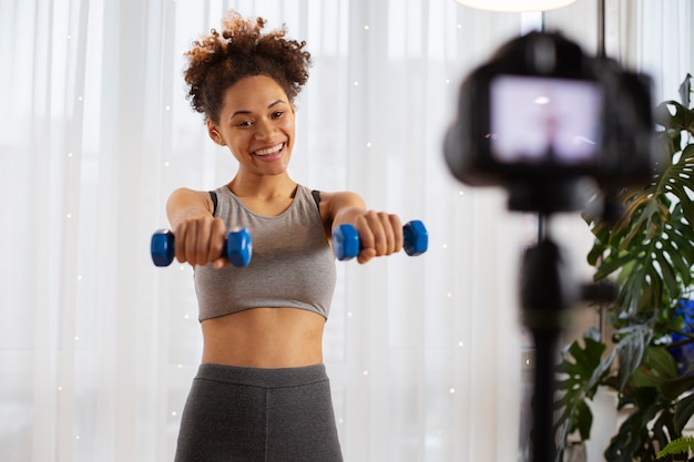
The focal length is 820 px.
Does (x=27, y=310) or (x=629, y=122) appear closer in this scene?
(x=629, y=122)

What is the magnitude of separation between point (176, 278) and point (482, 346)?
1015 millimetres

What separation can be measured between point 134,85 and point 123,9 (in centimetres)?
24

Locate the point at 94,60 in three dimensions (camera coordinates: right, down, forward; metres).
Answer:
(-0.79, -0.54, 2.59)

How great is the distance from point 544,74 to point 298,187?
3.45 feet

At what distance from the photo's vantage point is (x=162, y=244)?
837 millimetres

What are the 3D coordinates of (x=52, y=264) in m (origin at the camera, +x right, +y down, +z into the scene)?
(-0.91, 0.10, 2.56)

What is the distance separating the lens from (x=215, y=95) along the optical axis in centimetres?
133

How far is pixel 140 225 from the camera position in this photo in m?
2.55

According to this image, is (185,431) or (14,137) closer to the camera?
(185,431)

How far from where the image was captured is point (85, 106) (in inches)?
102

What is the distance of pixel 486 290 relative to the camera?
2.72m

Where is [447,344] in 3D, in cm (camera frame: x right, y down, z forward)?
(33, 37, 270)

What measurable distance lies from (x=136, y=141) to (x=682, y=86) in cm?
161

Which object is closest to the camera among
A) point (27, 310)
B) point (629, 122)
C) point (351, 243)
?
point (629, 122)

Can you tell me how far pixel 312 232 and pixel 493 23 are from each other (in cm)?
169

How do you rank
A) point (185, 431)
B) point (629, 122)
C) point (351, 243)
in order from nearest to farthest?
1. point (629, 122)
2. point (351, 243)
3. point (185, 431)

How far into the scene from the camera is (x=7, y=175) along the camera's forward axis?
2.56 meters

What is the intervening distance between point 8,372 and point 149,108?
3.02ft

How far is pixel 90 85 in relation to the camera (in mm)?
2586

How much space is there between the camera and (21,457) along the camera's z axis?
2561 millimetres

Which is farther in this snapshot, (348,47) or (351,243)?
(348,47)

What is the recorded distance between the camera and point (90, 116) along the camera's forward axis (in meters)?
2.59
